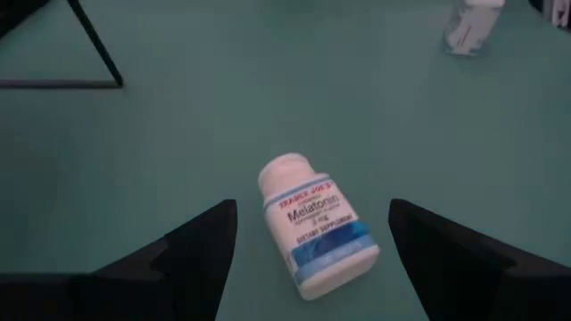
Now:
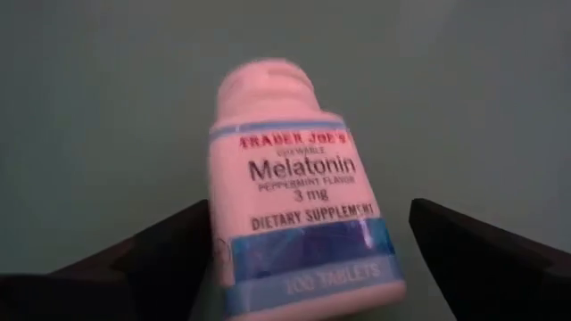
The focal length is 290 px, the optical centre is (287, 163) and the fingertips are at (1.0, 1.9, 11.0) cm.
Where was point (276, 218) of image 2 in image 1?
[307, 235]
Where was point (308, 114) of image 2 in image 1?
[308, 179]
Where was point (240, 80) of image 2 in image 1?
[269, 172]
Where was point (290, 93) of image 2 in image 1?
[296, 170]
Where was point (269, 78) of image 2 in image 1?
[284, 166]
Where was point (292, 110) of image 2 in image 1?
[300, 179]
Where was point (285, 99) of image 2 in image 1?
[295, 174]
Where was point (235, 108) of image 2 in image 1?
[271, 188]
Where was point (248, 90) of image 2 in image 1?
[275, 176]
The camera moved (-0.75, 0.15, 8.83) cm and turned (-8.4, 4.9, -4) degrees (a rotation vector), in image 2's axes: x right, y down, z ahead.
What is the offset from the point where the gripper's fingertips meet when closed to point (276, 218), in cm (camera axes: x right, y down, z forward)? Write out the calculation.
Match in image 1: (307, 235)
Lens distortion: small
Without the rotation = (307, 235) rotated by (8.4, -4.9, 4) degrees = (278, 191)
Shift in y = 191 - 218 = -27 px
Pixels from centre = 191 - 163 = 28 px
Depth = (focal length * move down - pixels from centre * move ahead) / shift = (290 * 0.15 - 28 * 8.83) / (-27) = (43.5 - 247.24) / (-27) = -203.74 / (-27) = 7.5 cm
Right of the camera = (x - centre x) * depth / focal length = (276 - 287) * 7.5 / 290 = -0.3 cm
Down from the camera = (y - centre y) * depth / focal length = (218 - 163) * 7.5 / 290 = 1.4 cm
From the fingertips = (right, down, depth) - fingertips = (-0.3, 1.4, 7.5) - (1.0, 1.9, 11.0) = (-1.3, -0.5, -3.5) cm
Between the fingers? maybe
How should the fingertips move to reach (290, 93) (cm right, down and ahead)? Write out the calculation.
Match in image 1: (296, 170)
Lens distortion: small
Without the rotation = (296, 170) rotated by (8.4, -4.9, 4) degrees = (272, 127)
Shift in y = 127 - 93 = 34 px
Pixels from centre = 127 - 163 = -36 px
Depth = (focal length * move down - pixels from centre * move ahead) / shift = (290 * 0.15 - (-36) * 8.83) / 34 = (43.5 - (-317.88)) / 34 = 361.38 / 34 = 10.6 cm
Right of the camera = (x - centre x) * depth / focal length = (290 - 287) * 10.6 / 290 = 0.1 cm
Down from the camera = (y - centre y) * depth / focal length = (93 - 163) * 10.6 / 290 = -2.6 cm
From the fingertips = (right, down, depth) - fingertips = (0.1, -2.6, 10.6) - (1.0, 1.9, 11.0) = (-0.9, -4.5, -0.4) cm
Between the fingers? no
